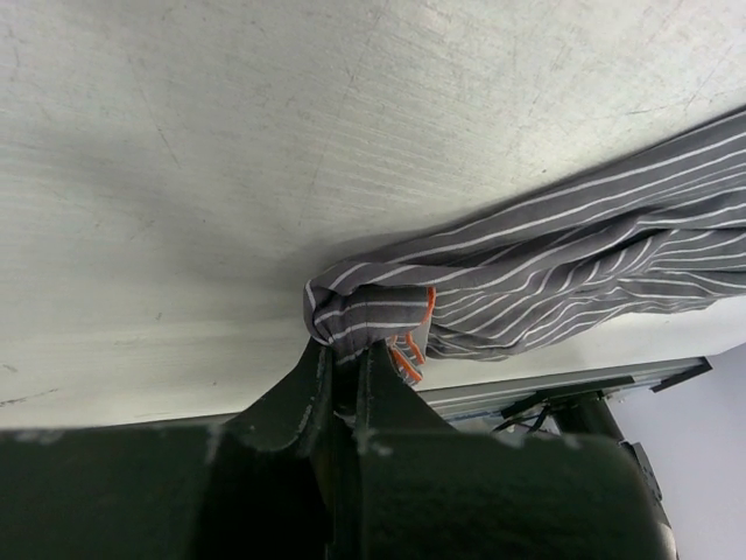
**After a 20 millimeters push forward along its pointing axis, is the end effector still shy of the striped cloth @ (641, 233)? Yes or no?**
yes

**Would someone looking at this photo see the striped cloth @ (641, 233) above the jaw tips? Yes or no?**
yes

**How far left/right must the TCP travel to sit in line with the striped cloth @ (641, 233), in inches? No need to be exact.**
right by 4

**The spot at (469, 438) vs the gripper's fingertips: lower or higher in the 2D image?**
lower

